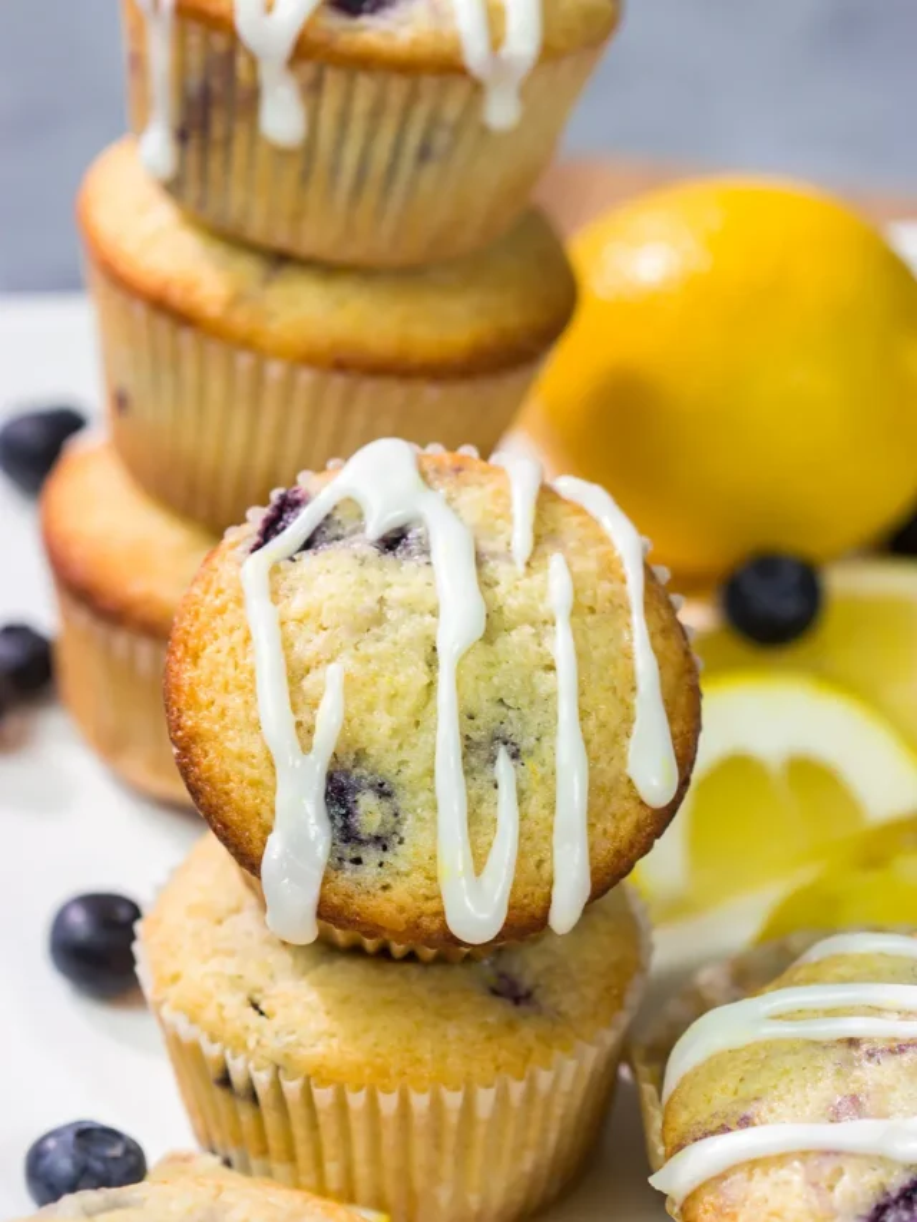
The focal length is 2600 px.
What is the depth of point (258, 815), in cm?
31.1
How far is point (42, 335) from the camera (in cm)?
52.9
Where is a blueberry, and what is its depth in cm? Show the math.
Pixel: (82, 1161)
Opposite edges: (26, 1171), (142, 1151)
Size in pixels = √((142 − 26)² + (1171 − 1151)²) = 118 px
True size ≈ 1.6 cm
Depth = focal length × true size ÷ size in pixels = 2600 × 1.6 ÷ 118 = 35.3 cm
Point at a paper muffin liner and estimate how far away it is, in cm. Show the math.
Pixel: (264, 407)
Opposite edges: (109, 398), (505, 424)
Size in pixels = √((505 − 109)² + (424 − 398)²) = 397 px
True size ≈ 6.2 cm
Depth = focal length × true size ÷ size in pixels = 2600 × 6.2 ÷ 397 = 40.6 cm
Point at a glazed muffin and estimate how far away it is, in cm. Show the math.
Pixel: (433, 698)
Opposite edges: (171, 642), (691, 754)
Size in pixels = √((691 − 171)² + (754 − 642)²) = 532 px
True size ≈ 6.4 cm
Depth = focal length × true size ÷ size in pixels = 2600 × 6.4 ÷ 532 = 31.3 cm
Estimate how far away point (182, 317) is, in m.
0.391
